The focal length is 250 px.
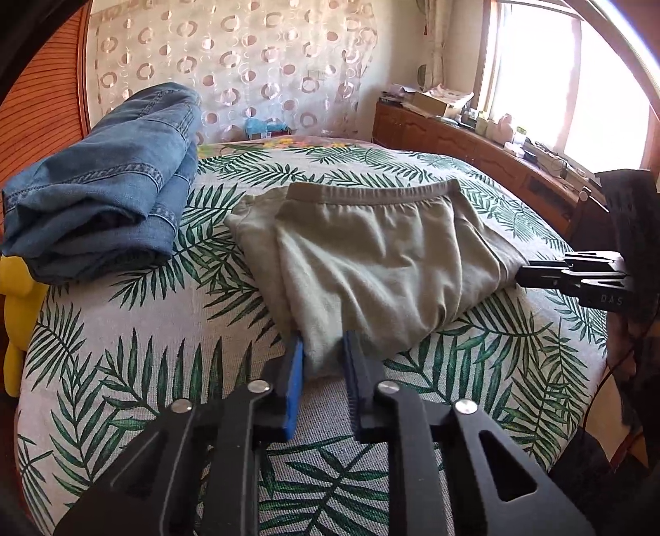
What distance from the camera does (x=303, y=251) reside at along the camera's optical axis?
144mm

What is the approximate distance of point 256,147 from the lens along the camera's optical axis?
1101mm

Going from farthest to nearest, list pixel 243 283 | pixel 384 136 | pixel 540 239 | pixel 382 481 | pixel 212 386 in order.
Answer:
1. pixel 384 136
2. pixel 540 239
3. pixel 243 283
4. pixel 212 386
5. pixel 382 481

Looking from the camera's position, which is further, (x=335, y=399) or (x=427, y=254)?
(x=427, y=254)

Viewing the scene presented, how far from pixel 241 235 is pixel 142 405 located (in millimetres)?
122

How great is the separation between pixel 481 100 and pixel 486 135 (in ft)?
1.151

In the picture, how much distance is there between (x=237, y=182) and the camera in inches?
10.27

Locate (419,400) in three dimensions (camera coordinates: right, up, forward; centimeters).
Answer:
(2.9, -3.7, 6.8)

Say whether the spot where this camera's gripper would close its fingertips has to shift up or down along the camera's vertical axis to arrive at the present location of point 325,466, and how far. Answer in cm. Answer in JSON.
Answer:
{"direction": "down", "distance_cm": 4.7}

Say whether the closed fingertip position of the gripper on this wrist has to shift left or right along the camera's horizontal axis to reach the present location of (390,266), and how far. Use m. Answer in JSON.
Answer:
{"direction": "right", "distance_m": 0.040}

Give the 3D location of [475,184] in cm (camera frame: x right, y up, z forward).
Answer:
(25.6, 15.9, 35.6)

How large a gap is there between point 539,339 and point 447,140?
1647 millimetres

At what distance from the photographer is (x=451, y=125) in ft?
4.304

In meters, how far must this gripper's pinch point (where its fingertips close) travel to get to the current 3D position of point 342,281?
0.035

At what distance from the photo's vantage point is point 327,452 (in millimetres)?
94

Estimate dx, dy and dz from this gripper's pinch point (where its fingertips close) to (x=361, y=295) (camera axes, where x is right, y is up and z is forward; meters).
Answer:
(0.020, 0.026, 0.000)

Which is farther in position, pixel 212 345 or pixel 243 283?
pixel 243 283

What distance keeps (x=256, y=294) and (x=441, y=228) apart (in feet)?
0.428

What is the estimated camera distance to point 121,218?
12.4 cm

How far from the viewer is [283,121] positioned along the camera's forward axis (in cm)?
170.2

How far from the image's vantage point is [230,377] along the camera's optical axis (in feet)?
0.377

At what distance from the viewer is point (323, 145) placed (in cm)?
120.6

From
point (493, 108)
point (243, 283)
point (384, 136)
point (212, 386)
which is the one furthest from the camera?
point (384, 136)

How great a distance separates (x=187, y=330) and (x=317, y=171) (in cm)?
24.3

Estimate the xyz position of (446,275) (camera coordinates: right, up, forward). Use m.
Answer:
(0.076, 0.002, 0.145)

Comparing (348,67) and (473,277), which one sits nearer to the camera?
(473,277)

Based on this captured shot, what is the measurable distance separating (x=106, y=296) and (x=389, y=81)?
2.437 m
